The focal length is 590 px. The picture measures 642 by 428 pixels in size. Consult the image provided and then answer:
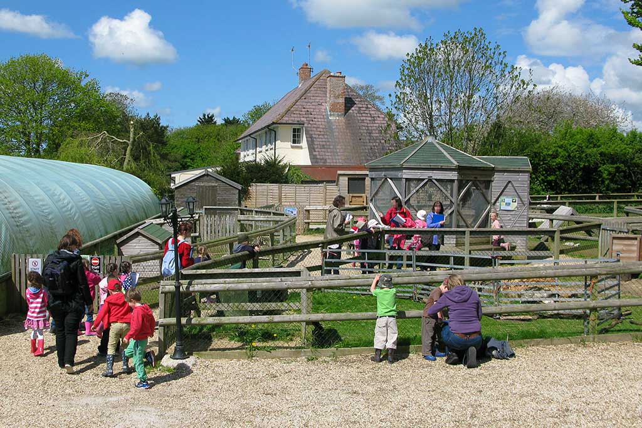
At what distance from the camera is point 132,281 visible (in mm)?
9141

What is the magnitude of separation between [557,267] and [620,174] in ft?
110

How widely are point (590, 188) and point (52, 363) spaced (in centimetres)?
3738

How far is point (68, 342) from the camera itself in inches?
305

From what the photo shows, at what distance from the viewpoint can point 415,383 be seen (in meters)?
7.16

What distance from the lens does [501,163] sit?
71.7 feet

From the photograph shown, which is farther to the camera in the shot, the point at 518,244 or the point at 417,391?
the point at 518,244

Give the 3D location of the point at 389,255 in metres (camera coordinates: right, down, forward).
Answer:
(1.59, 0.96, 13.77)

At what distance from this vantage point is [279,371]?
767cm

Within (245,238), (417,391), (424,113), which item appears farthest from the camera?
(424,113)

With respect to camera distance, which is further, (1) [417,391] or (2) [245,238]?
(2) [245,238]

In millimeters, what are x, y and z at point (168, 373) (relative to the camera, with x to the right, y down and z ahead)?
(-1953, 2037, 7605)

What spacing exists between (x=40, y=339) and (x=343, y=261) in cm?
585

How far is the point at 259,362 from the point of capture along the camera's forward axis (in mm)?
7980

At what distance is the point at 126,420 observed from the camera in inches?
241

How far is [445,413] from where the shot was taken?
625cm

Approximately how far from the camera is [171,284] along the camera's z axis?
8.04 metres

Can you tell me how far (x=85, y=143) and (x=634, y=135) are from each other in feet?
121

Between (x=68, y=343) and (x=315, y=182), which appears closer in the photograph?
(x=68, y=343)

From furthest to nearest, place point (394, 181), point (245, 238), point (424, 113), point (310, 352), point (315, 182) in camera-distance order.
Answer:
point (315, 182)
point (424, 113)
point (394, 181)
point (245, 238)
point (310, 352)

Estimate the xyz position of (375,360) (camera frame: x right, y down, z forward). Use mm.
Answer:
(736, 1968, 7977)

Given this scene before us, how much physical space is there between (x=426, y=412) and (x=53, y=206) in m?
11.7

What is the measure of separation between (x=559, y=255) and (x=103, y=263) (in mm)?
11818
